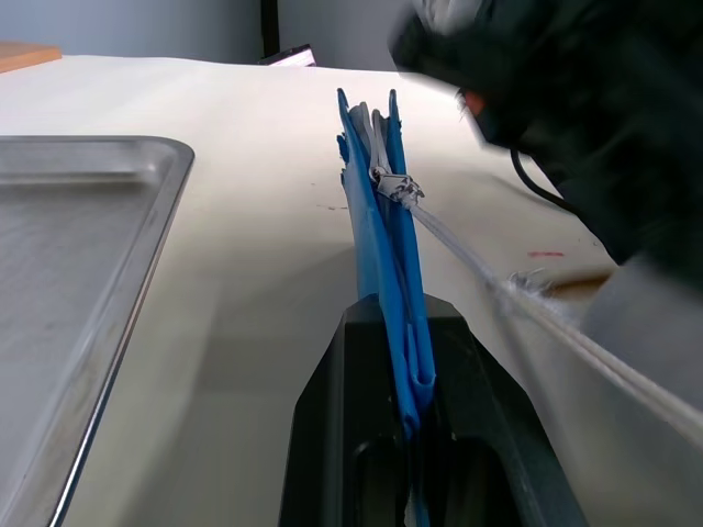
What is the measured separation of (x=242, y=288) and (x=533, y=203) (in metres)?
0.190

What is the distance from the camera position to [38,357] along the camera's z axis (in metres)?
0.169

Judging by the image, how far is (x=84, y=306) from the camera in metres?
0.191

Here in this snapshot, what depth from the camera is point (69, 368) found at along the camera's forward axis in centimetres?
16.1

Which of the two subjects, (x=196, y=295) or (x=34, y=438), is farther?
(x=196, y=295)

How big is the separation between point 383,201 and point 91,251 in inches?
7.59

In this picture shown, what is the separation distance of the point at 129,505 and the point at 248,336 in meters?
0.071

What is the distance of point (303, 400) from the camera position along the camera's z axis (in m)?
0.064

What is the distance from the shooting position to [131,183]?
291 mm

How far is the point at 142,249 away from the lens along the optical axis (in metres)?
0.201

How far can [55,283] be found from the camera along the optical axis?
0.674ft

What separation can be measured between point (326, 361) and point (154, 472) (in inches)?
3.84

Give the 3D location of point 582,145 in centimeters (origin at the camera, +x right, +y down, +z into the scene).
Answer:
(5.5, -2.8, 10.3)

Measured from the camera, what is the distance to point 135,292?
0.179 meters

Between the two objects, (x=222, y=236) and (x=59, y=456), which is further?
(x=222, y=236)

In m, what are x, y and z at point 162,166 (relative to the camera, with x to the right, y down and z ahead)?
(-0.125, -0.063, 0.282)

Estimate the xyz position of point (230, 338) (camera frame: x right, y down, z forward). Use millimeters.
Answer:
(-50, 31, 178)

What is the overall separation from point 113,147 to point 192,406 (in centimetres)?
20.2

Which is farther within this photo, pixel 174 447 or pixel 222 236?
pixel 222 236

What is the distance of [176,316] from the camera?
189 millimetres

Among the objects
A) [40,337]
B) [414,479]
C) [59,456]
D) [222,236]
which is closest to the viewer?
[414,479]

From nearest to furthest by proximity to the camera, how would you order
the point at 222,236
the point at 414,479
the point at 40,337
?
the point at 414,479, the point at 40,337, the point at 222,236

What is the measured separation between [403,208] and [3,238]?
9.73 inches
